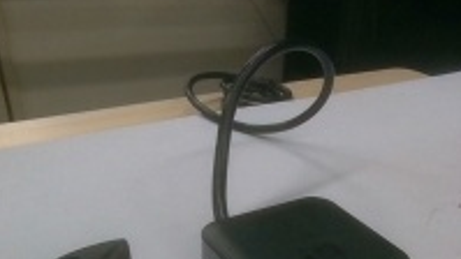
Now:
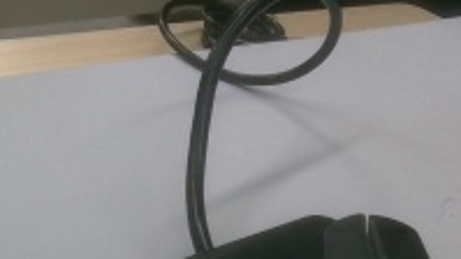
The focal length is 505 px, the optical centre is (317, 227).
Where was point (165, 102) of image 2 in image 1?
[193, 149]
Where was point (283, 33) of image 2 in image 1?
[290, 94]
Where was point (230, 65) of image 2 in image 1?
[244, 119]
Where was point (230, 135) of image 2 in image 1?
[247, 170]
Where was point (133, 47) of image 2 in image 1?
[162, 114]
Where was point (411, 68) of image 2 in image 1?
[403, 114]
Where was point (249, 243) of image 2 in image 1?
[258, 212]
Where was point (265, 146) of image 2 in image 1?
[276, 177]
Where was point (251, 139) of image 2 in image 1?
[264, 173]
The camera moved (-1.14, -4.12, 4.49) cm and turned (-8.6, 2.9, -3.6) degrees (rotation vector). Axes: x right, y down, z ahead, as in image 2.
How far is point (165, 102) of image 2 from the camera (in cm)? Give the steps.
Match in image 1: (193, 149)
Lens distortion: small
Without the rotation = (193, 149) rotated by (8.6, -2.9, 3.6) degrees = (168, 58)
Parallax in y = 58 - 102 = -44 px
Pixels from centre = 58 - 227 = -169 px
Depth = (focal length × move down - pixels from centre × move ahead) / parallax = (505 × (-4.12) - (-169) × 4.49) / (-44) = (-2080.6 - (-758.81)) / (-44) = -1321.79 / (-44) = 30.0 cm
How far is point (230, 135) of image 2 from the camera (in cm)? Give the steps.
Match in image 1: (247, 170)
Lens distortion: small
Without the rotation = (247, 170) rotated by (8.6, -2.9, 3.6) degrees = (225, 85)
Parallax in y = 85 - 135 = -50 px
Pixels from centre = 85 - 227 = -142 px
Depth = (focal length × move down - pixels from centre × move ahead) / parallax = (505 × (-4.12) - (-142) × 4.49) / (-50) = (-2080.6 - (-637.58)) / (-50) = -1443.02 / (-50) = 28.9 cm
